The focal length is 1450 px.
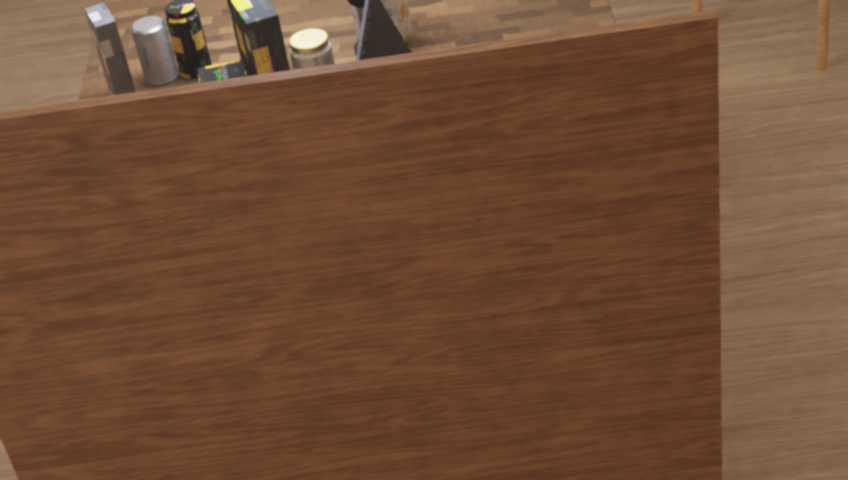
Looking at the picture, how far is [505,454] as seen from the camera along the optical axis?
2.215 meters

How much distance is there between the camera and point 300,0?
3013 mm

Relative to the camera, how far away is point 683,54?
1.811 m

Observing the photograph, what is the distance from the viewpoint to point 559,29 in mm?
2775

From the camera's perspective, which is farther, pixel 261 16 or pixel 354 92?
pixel 261 16

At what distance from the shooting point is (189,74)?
2.791m

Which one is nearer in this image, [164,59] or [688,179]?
[688,179]

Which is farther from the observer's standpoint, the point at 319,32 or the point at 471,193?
the point at 319,32

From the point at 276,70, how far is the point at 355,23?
0.279 meters

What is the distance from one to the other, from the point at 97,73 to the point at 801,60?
192.0cm

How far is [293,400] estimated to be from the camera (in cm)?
212.5

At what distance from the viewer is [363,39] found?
240.8 cm

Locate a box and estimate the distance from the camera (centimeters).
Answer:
[110, 50], 266.2 centimeters

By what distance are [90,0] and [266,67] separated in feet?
7.563

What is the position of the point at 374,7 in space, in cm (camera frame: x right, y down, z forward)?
(-8.6, -40.6, 252.5)

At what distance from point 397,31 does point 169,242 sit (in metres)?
0.813

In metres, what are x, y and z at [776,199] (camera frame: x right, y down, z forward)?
(0.823, -0.095, 3.373)

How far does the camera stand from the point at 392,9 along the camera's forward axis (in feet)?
9.006
